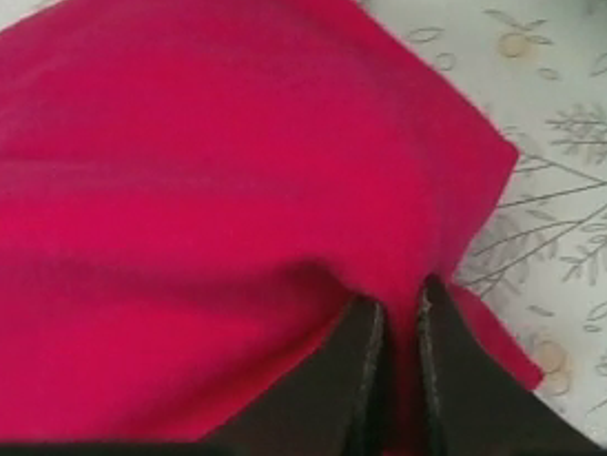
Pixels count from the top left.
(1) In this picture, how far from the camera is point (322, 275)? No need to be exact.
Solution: 15 centimetres, roughly.
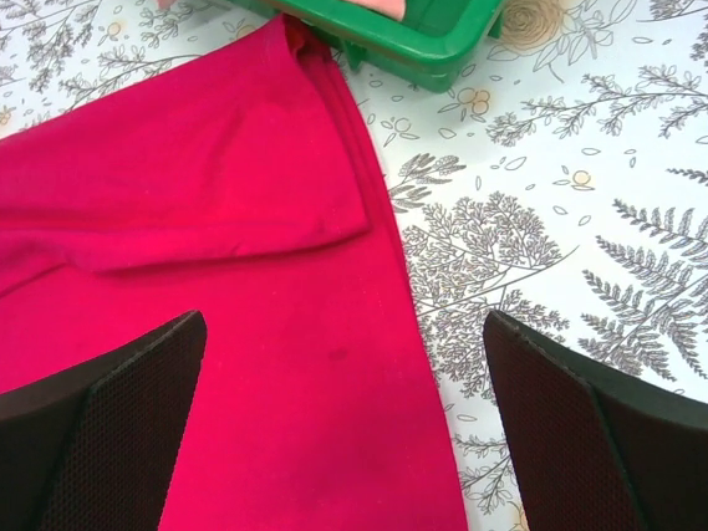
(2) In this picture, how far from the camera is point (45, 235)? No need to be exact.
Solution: 27 centimetres, roughly.
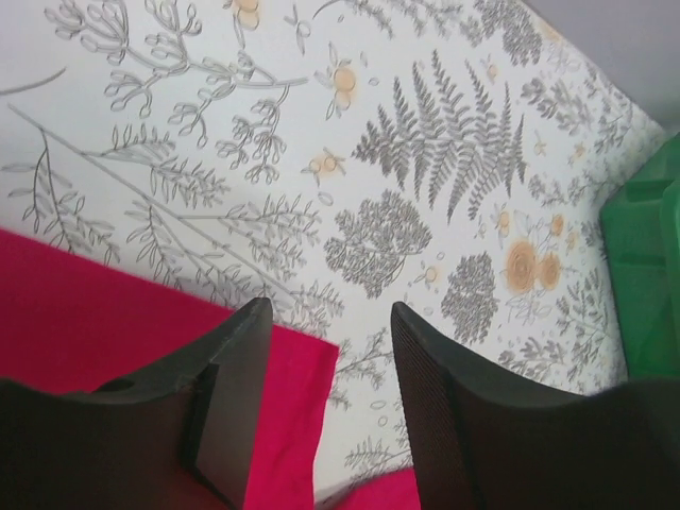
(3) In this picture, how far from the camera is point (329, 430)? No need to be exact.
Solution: 22 centimetres, roughly.
